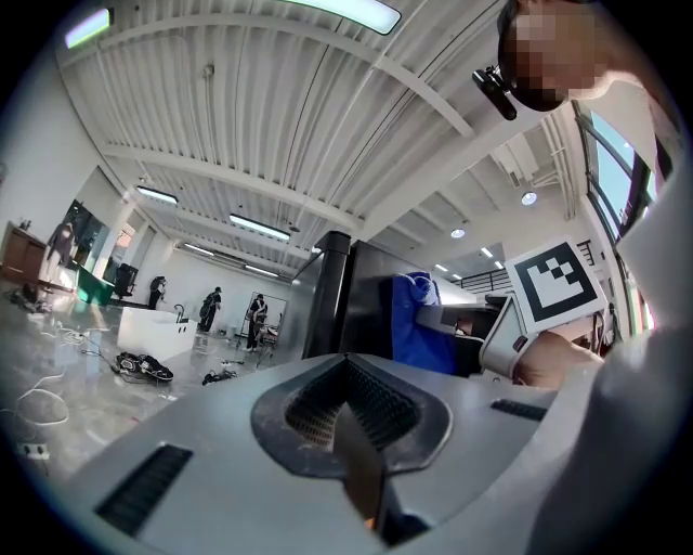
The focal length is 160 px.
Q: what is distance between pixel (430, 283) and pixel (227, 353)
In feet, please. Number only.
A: 14.0
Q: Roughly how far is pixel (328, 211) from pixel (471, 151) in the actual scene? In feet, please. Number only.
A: 6.6
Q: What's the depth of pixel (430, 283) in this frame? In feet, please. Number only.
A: 0.7
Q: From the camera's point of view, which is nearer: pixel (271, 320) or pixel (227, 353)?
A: pixel (227, 353)
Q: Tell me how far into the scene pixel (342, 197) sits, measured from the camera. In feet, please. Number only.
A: 7.6
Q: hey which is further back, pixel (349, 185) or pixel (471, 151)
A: pixel (349, 185)
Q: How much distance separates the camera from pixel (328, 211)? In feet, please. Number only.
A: 8.1
